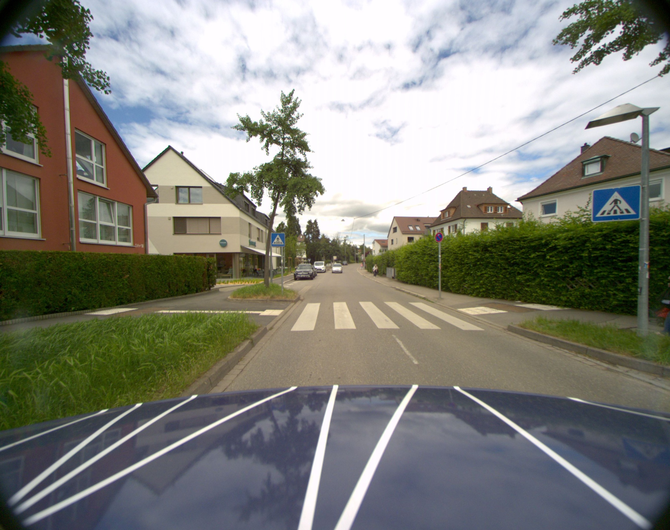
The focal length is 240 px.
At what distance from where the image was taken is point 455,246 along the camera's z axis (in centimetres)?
1093

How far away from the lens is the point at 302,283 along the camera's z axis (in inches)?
797

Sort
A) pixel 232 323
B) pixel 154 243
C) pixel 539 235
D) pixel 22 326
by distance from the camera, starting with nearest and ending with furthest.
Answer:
pixel 232 323, pixel 22 326, pixel 539 235, pixel 154 243

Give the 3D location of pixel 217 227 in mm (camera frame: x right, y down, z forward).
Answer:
(-11778, -3962, 23234)

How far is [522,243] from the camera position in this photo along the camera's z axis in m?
8.30

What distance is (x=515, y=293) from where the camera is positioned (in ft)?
28.3

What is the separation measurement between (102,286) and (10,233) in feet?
14.0

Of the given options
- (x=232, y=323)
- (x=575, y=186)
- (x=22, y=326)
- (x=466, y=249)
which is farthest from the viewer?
(x=575, y=186)

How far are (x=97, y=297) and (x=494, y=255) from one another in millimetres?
13793

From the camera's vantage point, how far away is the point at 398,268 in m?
21.0

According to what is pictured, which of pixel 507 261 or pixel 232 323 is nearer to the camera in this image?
pixel 232 323

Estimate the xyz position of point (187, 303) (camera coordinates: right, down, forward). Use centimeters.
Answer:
(-609, 147, 964)

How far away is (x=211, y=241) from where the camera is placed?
23.0 metres

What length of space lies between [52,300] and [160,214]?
63.9 ft

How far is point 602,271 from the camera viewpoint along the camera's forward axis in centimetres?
656

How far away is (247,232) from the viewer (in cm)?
2556

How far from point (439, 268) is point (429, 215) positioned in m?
62.1

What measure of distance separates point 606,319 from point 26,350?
12428 millimetres

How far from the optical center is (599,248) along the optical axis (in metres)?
6.43

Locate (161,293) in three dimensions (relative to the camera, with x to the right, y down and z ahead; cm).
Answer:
(-696, 103, 934)

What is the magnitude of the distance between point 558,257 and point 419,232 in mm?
49337

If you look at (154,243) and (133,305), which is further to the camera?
(154,243)

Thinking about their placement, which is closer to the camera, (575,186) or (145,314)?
(145,314)
